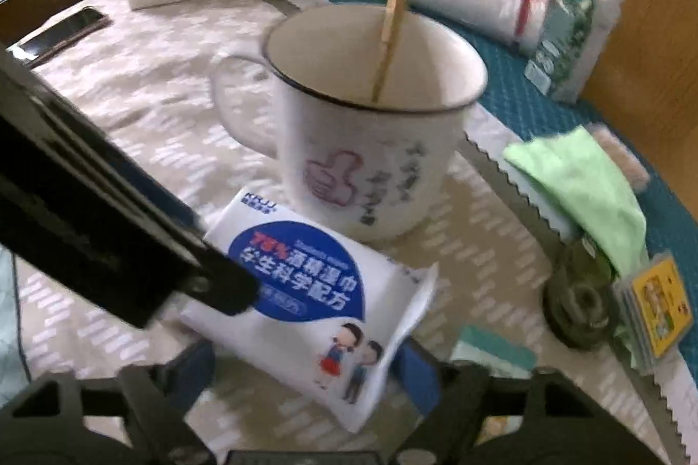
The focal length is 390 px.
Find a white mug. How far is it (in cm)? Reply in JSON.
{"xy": [362, 168], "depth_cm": 13.6}
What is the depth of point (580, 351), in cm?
15.5
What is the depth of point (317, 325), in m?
0.15
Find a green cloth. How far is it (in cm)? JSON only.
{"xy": [571, 165], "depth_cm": 19.3}
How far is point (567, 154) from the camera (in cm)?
19.8
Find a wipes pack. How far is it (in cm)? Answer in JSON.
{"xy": [333, 312], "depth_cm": 14.7}
